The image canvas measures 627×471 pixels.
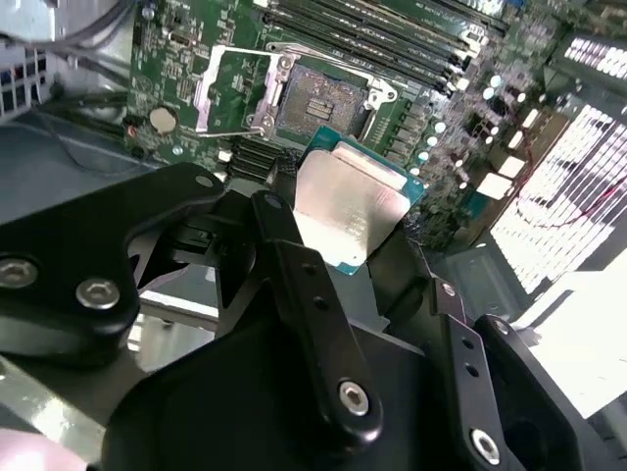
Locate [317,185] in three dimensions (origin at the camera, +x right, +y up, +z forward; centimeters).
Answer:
(0.2, 1.7, 14.0)

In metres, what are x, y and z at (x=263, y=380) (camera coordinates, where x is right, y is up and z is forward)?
(-0.008, -0.024, 0.065)

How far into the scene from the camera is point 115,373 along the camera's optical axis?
62mm

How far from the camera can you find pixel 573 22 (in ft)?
0.784

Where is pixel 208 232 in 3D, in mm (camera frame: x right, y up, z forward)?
(-27, 0, 102)

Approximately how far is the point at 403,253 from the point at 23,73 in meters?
0.294

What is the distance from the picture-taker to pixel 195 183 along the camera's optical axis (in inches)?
4.00

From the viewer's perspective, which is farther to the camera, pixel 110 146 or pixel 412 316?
pixel 110 146

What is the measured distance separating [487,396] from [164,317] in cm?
18.6

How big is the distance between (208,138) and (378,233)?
21.4 cm

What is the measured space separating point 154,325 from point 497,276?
0.350 metres

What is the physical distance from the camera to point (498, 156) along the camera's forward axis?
0.305 meters

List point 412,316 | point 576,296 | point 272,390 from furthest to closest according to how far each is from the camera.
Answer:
point 576,296 > point 412,316 > point 272,390

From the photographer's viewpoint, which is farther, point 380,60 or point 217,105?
point 217,105

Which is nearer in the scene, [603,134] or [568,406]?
[568,406]

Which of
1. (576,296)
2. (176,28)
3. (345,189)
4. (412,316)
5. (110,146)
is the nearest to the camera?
(412,316)

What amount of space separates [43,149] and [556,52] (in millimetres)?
383

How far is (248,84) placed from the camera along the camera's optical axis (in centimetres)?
29.2

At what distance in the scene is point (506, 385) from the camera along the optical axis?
0.099 m

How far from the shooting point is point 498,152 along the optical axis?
307 mm

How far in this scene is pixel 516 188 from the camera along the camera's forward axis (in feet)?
0.984

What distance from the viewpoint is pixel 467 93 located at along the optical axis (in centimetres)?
29.2
